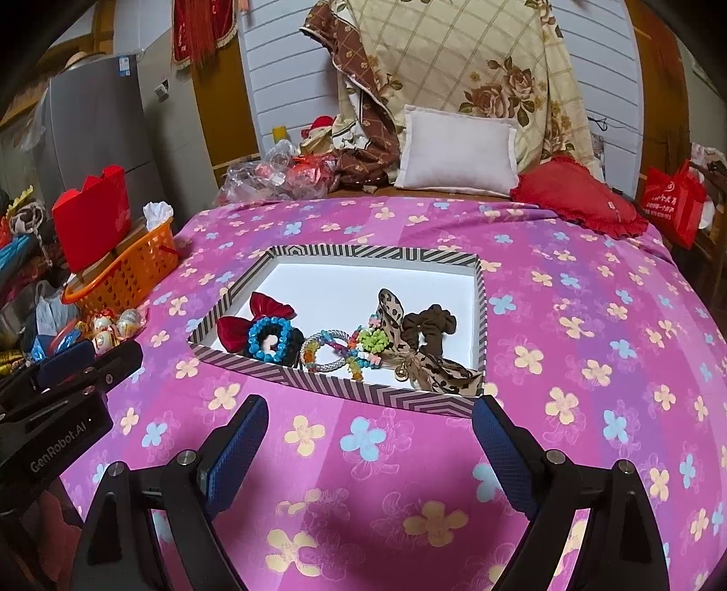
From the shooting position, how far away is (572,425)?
19.7cm

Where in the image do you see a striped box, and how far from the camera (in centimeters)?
[377,400], 24.1 centimeters

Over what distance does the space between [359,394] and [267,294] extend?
239 mm

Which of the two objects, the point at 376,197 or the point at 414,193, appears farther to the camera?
the point at 414,193

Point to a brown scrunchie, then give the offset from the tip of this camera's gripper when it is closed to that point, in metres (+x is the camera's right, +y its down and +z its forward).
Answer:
[430,328], offset (0.064, -0.031, 0.148)

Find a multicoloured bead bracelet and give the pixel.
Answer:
(336,350)

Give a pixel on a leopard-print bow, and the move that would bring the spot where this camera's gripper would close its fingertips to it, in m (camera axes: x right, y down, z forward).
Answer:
(423, 359), offset (0.052, -0.002, 0.126)

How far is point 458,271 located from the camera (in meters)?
0.377

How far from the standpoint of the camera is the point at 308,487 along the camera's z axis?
197mm

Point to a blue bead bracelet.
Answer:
(269, 339)

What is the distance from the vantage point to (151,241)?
458 mm

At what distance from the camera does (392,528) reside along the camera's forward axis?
16.6 cm

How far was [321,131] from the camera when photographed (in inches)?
35.31

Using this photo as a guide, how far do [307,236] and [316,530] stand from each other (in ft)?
1.693

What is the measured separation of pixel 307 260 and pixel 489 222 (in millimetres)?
362

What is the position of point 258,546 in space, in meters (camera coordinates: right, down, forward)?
(-0.085, 0.176, 0.157)

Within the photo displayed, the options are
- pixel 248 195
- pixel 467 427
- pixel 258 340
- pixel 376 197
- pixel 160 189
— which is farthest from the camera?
pixel 160 189

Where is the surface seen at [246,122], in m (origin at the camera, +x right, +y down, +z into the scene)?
(-0.564, -0.950, 0.993)

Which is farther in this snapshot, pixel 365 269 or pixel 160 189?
pixel 160 189

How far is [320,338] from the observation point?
1.025ft

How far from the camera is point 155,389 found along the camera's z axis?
0.286 m

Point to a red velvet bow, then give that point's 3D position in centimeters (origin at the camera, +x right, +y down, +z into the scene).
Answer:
(255, 318), at (-13.6, -0.5, 32.5)

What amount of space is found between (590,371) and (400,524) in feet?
0.825
